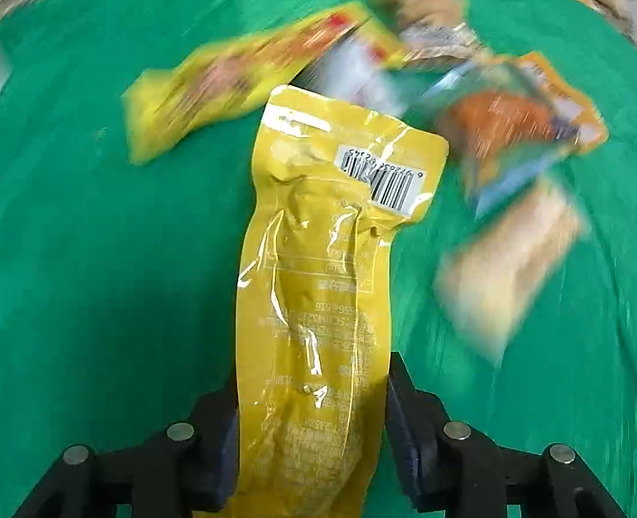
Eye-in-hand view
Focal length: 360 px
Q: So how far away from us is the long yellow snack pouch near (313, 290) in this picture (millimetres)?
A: Around 103 millimetres.
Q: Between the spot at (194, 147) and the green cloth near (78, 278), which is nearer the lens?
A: The green cloth near (78, 278).
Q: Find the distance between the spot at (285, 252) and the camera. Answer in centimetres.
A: Around 10.6 centimetres.
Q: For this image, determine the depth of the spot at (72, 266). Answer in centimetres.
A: Around 14.0 centimetres.
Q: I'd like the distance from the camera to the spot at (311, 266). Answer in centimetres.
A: Around 10.5 centimetres.
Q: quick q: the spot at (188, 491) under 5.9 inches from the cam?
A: Yes.
